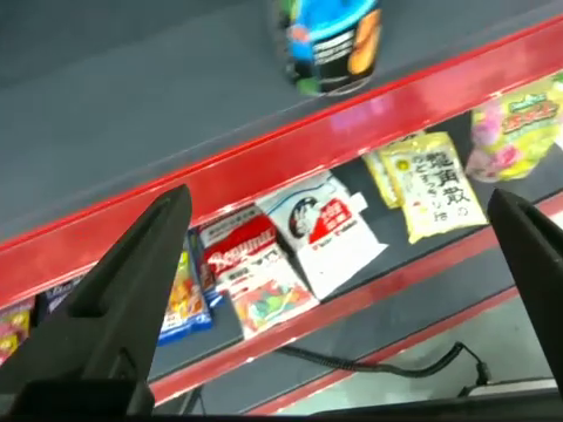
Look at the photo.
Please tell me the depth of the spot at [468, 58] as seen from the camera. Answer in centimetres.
Approx. 24.5 cm.
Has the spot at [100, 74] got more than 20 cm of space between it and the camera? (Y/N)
Y.
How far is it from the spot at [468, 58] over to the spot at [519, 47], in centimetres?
Approx. 3.8 cm.
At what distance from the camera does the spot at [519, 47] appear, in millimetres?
Approx. 247 mm.
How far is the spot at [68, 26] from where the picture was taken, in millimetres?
Approx. 356 mm.
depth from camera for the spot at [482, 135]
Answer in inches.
Approx. 22.3 in.
